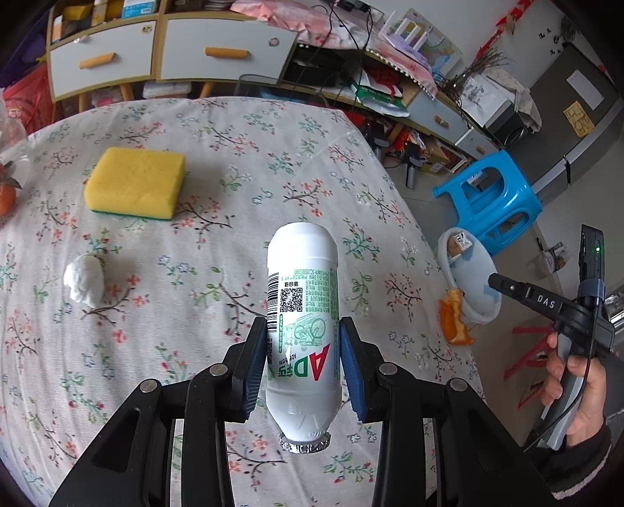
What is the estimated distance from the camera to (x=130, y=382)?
0.123 m

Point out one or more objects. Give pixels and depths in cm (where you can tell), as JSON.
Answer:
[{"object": "flowered table", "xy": [233, 128], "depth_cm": 26.8}, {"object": "white plastic bottle", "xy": [303, 265], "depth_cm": 11.0}, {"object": "blue stool", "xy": [487, 195], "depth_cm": 100.5}, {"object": "crumpled white tissue", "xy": [84, 283]}, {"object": "yellow sponge", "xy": [135, 183], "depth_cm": 15.5}]

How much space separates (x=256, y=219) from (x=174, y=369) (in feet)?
0.498

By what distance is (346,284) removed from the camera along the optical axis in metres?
0.231

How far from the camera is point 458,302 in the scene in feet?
0.853

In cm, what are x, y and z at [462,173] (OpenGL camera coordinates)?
(77.5, 44.2, -93.3)

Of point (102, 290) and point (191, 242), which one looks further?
point (191, 242)

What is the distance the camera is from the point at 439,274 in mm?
296

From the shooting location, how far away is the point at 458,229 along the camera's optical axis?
0.399 m

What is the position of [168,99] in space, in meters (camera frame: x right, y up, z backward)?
(-0.200, 0.240, -0.248)

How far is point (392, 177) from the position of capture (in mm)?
970

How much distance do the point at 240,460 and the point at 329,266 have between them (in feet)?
0.517

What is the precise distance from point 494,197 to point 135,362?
1474 millimetres

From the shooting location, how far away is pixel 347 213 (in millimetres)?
274

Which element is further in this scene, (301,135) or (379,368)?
(301,135)

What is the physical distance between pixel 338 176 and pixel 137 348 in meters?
0.291

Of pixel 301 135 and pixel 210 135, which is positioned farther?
pixel 301 135

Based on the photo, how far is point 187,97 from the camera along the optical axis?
608 mm
